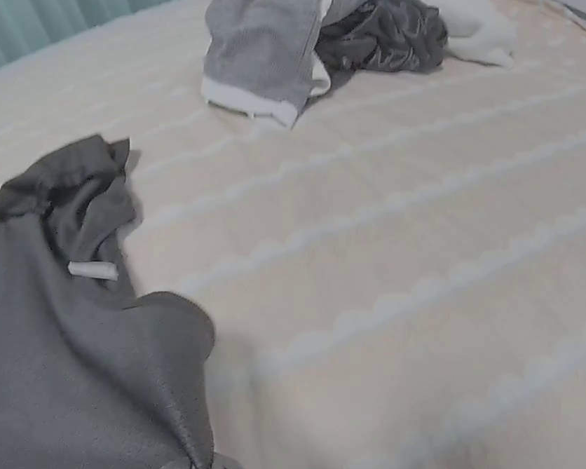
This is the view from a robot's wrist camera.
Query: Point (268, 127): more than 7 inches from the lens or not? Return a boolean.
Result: True
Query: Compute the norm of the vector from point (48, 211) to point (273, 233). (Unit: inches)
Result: 7.9 inches.
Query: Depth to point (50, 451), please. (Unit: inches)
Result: 5.2 inches.
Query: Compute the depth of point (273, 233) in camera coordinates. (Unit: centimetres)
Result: 26.6 centimetres.
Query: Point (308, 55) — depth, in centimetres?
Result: 37.3 centimetres.
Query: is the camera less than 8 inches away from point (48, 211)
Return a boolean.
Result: False
